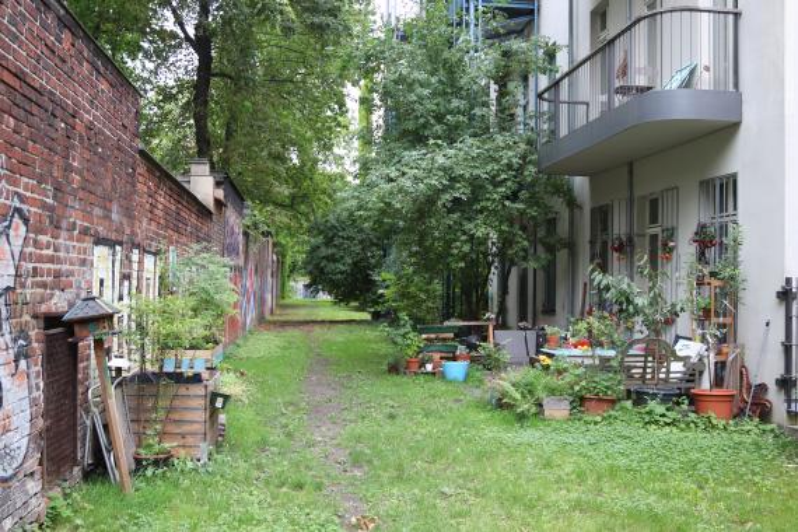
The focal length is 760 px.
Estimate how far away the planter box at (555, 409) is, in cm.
878.9
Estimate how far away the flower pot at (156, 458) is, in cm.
617.2
